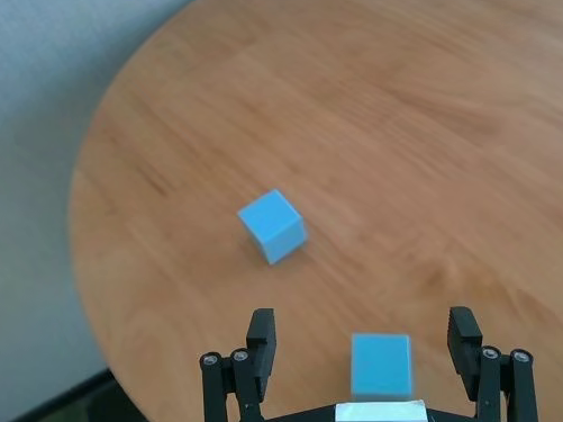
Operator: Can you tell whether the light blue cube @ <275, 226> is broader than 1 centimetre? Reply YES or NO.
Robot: YES.
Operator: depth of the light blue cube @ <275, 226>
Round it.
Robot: 0.28 metres.
